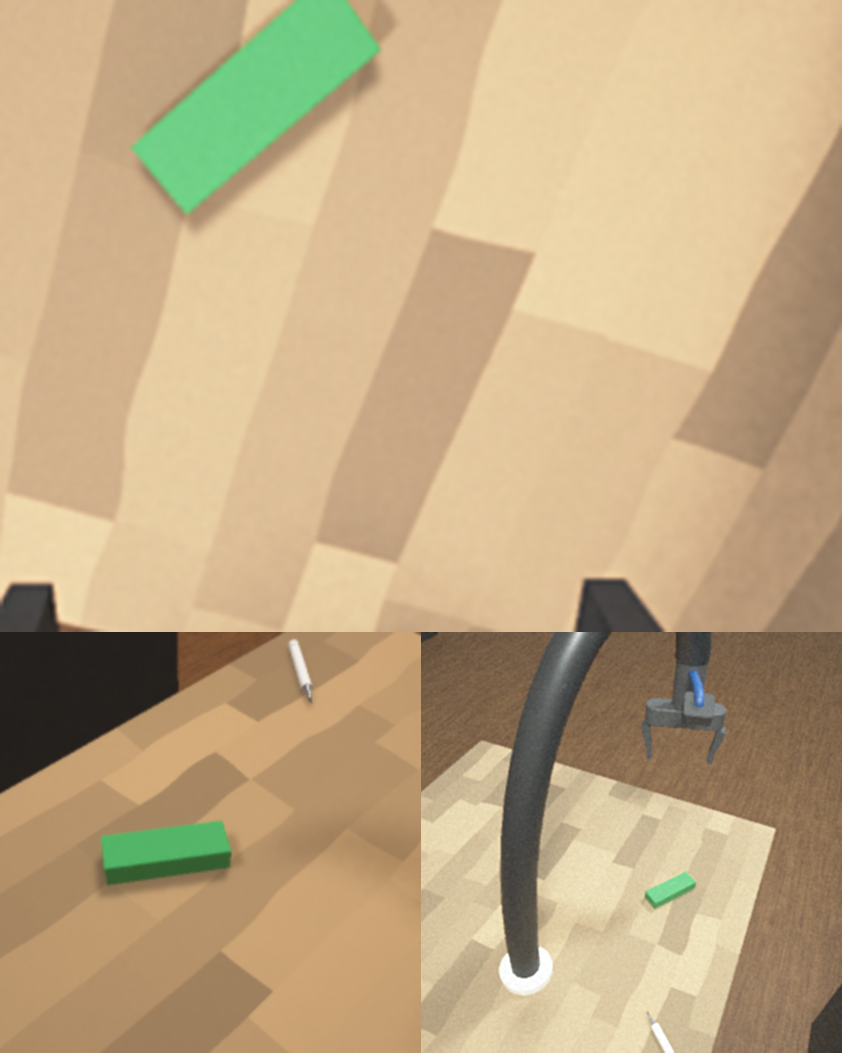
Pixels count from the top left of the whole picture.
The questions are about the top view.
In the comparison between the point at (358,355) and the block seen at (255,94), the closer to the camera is the block seen at (255,94).
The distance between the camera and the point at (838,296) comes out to 483 mm.
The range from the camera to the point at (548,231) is 452 mm.
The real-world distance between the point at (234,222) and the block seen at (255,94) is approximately 62 mm.
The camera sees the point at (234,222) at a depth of 429 mm.
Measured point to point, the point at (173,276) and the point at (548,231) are 176 mm apart.
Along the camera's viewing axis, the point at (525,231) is 451 mm out.
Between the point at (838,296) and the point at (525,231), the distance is 157 mm.
